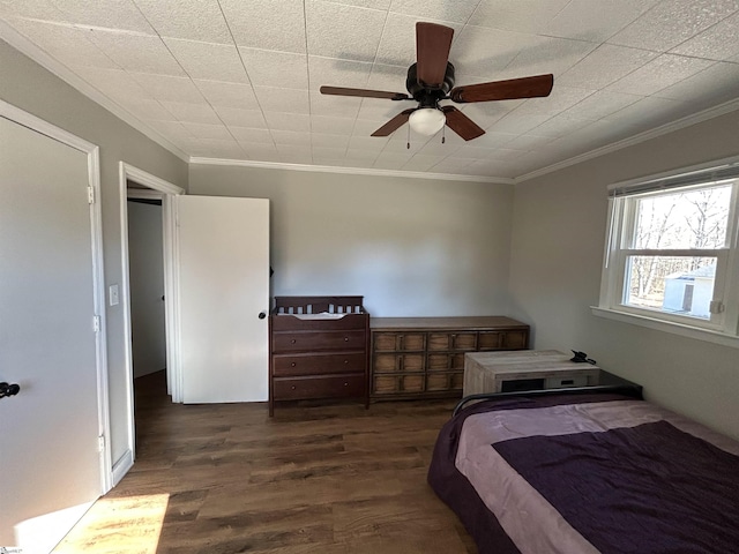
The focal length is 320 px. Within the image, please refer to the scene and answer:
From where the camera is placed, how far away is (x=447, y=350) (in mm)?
3334

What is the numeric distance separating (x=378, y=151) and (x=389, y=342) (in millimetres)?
1850

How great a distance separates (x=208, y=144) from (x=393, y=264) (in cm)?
220

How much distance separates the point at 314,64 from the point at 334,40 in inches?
8.5

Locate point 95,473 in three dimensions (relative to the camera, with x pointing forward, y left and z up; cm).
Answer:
(190, 164, -118)

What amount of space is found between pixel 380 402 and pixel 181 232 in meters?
2.55

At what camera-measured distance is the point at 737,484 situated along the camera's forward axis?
1393 mm

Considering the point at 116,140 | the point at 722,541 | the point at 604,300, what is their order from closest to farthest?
the point at 722,541, the point at 116,140, the point at 604,300

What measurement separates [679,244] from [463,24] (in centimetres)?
211

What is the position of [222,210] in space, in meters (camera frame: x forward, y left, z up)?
(3.01, 1.40, 0.63)

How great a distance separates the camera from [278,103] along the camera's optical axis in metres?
2.00

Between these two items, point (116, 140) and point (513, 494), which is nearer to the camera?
point (513, 494)

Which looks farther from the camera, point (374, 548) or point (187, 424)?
point (187, 424)

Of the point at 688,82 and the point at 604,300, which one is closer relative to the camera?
the point at 688,82

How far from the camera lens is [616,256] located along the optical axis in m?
2.56

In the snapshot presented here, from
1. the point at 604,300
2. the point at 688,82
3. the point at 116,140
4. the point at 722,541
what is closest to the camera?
the point at 722,541

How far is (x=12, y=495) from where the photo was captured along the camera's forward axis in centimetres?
139

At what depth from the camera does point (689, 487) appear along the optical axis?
1.37 m

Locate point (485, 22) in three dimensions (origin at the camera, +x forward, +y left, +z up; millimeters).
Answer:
(1243, -455, 997)

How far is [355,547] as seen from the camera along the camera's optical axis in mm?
1648

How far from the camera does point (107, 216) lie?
1.97 m

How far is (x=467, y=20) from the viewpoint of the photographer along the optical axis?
1.24 metres

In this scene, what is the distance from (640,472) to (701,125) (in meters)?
2.07
